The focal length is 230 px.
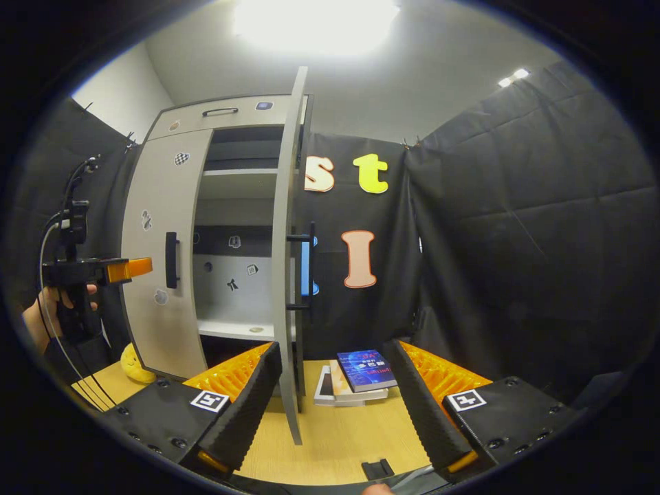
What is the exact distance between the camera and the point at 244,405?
0.07m

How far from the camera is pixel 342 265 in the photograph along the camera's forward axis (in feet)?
2.87

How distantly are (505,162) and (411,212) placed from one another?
19.69 inches

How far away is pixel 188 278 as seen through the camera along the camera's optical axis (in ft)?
1.29

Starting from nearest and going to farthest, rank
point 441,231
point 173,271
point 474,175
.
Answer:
point 173,271 → point 474,175 → point 441,231

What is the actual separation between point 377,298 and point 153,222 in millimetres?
855

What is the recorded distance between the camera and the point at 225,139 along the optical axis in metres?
0.47

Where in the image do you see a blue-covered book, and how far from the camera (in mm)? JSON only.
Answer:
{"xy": [366, 361], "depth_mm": 620}

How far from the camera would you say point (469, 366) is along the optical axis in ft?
1.86

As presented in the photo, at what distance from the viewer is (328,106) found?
2.999 ft

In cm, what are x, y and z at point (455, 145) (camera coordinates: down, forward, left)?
(-41.9, 61.4, -44.4)

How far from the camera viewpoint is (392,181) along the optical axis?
93.1 centimetres

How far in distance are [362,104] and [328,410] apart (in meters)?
1.52

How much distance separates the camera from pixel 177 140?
0.39m

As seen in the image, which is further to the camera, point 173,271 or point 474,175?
point 474,175

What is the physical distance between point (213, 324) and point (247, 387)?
46.5 cm

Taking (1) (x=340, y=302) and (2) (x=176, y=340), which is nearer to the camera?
(2) (x=176, y=340)

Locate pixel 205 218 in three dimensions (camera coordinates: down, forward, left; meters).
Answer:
(-0.107, 0.629, 0.403)
